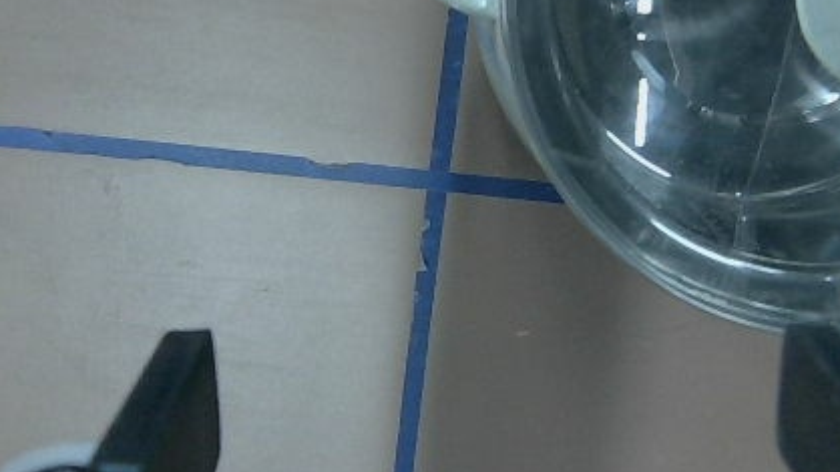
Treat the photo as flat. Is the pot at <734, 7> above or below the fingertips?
Above
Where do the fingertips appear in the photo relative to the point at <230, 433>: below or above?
Above
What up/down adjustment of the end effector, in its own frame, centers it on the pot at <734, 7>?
Up: 1.5in
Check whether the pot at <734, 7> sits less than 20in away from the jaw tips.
Yes
